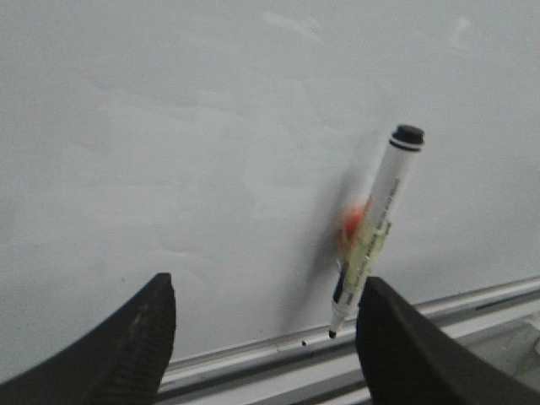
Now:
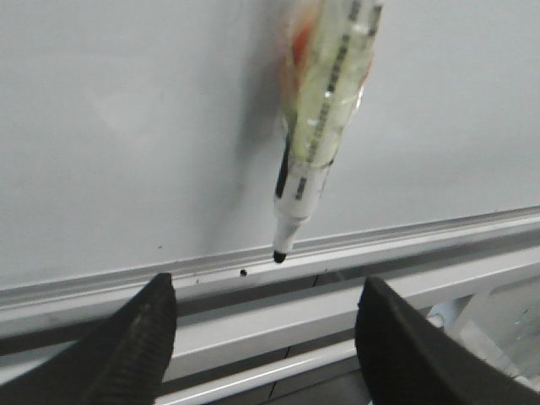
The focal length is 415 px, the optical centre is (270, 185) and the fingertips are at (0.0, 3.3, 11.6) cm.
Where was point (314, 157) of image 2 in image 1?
[358, 284]
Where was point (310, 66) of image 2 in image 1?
[357, 244]
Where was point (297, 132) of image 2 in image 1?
[349, 272]
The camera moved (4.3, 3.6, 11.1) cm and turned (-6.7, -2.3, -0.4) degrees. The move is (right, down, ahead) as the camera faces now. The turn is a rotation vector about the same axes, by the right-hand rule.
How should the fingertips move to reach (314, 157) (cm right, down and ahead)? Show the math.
In image 1: (358, 284)
Lens distortion: small
With the camera's turn undone = (358, 284) rotated by (6.7, 2.3, 0.4) degrees = (373, 235)
Shift in y = 235 - 157 = 78 px
Pixels from centre = 235 - 185 = 50 px
Depth = (focal length * move down - pixels from centre * move ahead) / shift = (415 * 3.6 - 50 * 11.1) / 78 = (1494 - 555) / 78 = 939 / 78 = 12.0 cm
Right of the camera = (x - centre x) * depth / focal length = (314 - 270) * 12.0 / 415 = 1.3 cm
Down from the camera = (y - centre y) * depth / focal length = (157 - 185) * 12.0 / 415 = -0.8 cm
Offset = (right, down, depth) - fingertips = (1.3, -0.8, 12.0) - (0.0, 3.3, 11.6) = (1.3, -4.1, 0.4) cm
Between the fingers? no
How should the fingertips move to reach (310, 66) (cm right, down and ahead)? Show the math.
In image 1: (357, 244)
Lens distortion: small
With the camera's turn undone = (357, 244) rotated by (6.7, 2.3, 0.4) degrees = (373, 196)
Shift in y = 196 - 66 = 130 px
Pixels from centre = 196 - 185 = 11 px
Depth = (focal length * move down - pixels from centre * move ahead) / shift = (415 * 3.6 - 11 * 11.1) / 130 = (1494 - 122.1) / 130 = 1371.9 / 130 = 10.6 cm
Right of the camera = (x - centre x) * depth / focal length = (310 - 270) * 10.6 / 415 = 1.0 cm
Down from the camera = (y - centre y) * depth / focal length = (66 - 185) * 10.6 / 415 = -3.0 cm
Offset = (right, down, depth) - fingertips = (1.0, -3.0, 10.6) - (0.0, 3.3, 11.6) = (1.0, -6.3, -1.0) cm
Between the fingers? no
